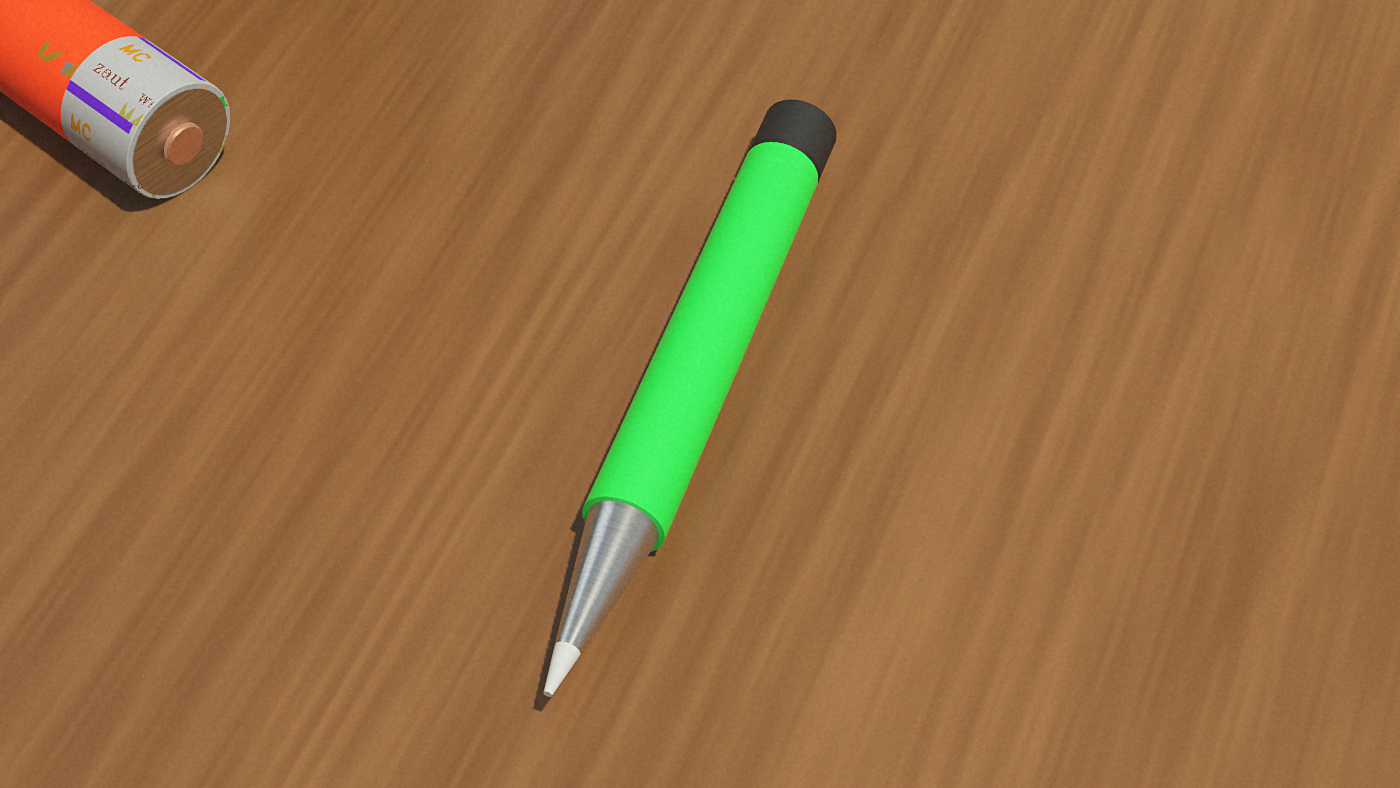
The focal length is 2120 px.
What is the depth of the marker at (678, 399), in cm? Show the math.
True size ≈ 1.2 cm
Edges: (641, 382), (716, 416)
Apparent size = √((716 - 641)² + (416 - 382)²) = 82 px
Depth = focal length × true size / apparent size = 2120 × 1.2 / 82 = 31.0 cm
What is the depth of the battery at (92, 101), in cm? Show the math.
True size ≈ 2.0 cm
Edges: (66, 139), (140, 35)
Apparent size = √((140 - 66)² + (139 - 35)²) = 128 px
Depth = focal length × true size / apparent size = 2120 × 2.0 / 128 = 33.1 cm
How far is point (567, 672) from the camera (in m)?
0.28
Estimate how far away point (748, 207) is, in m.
0.33
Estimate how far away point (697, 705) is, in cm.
28.8
